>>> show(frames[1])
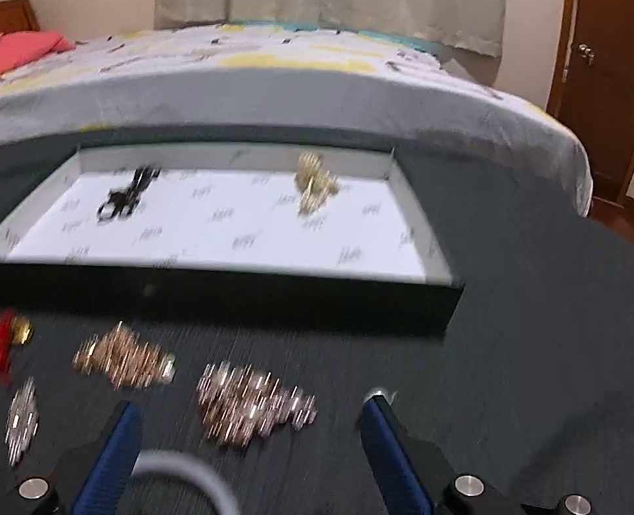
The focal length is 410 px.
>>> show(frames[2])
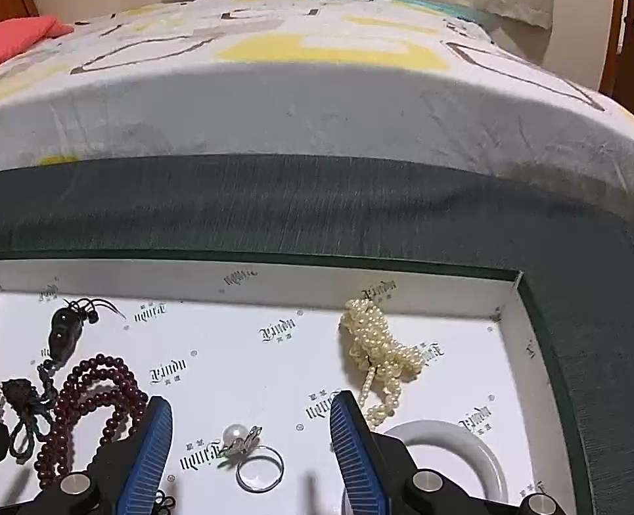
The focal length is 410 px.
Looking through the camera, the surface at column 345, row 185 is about 34.1 centimeters away.
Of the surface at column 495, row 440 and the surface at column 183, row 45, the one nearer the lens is the surface at column 495, row 440.
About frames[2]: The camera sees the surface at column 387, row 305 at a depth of 21.2 centimeters.
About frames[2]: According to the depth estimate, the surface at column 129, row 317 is 20.5 centimeters from the camera.
